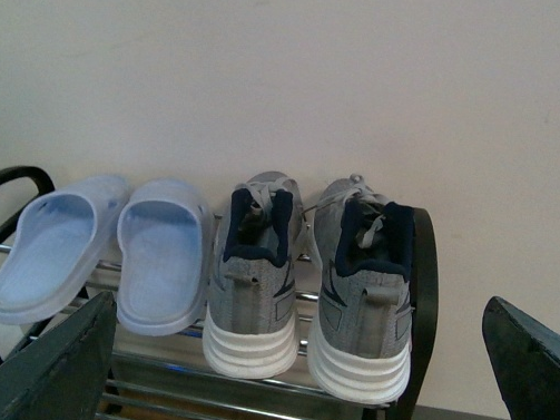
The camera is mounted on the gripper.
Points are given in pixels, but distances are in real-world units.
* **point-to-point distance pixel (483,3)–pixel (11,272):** 21 inches
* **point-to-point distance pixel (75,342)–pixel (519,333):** 3 inches
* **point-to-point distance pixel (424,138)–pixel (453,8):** 5 inches
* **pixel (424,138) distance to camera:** 20 inches
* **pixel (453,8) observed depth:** 17 inches
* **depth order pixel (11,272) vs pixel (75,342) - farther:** pixel (11,272)
